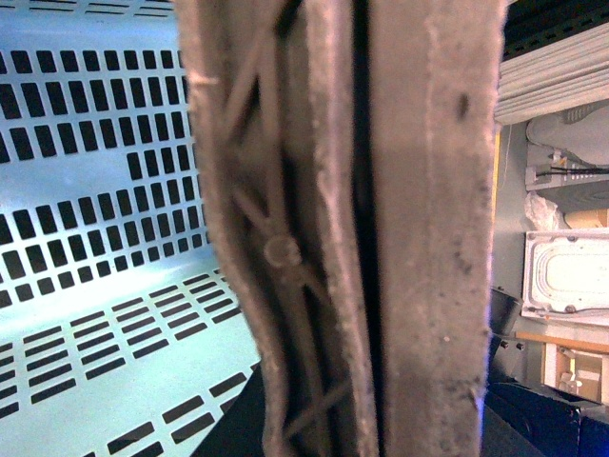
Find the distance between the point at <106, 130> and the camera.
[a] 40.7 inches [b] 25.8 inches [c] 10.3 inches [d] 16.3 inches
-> [c]
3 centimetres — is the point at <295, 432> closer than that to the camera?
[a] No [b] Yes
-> [a]
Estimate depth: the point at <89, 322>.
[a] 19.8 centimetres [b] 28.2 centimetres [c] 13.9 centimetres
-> [b]
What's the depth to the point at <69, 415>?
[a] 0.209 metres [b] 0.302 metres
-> [a]
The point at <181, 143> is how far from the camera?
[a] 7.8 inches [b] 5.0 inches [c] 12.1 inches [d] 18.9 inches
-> [c]
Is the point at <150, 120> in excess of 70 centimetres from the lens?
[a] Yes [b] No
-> [b]
